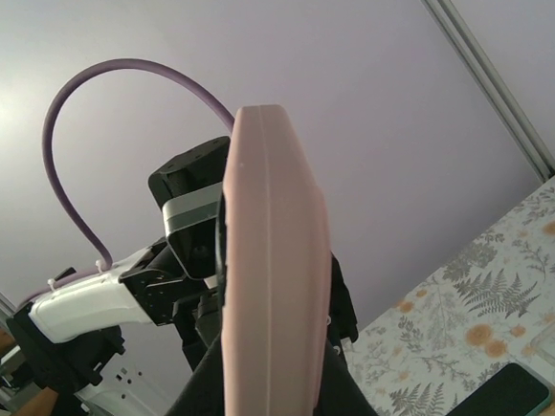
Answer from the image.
- Can you tell how far pixel x=124, y=118 is from the camera?
[A] 3.555 m
[B] 1.629 m
[C] 7.758 m
[D] 0.747 m
- [D] 0.747 m
- In this picture, how far from the camera is pixel x=377, y=211?
[A] 0.843 m
[B] 0.511 m
[C] 1.391 m
- [A] 0.843 m
- checking depth order, pixel x=441, y=90 or pixel x=431, y=342 nearer the camera?
[A] pixel x=441, y=90
[B] pixel x=431, y=342
- [B] pixel x=431, y=342
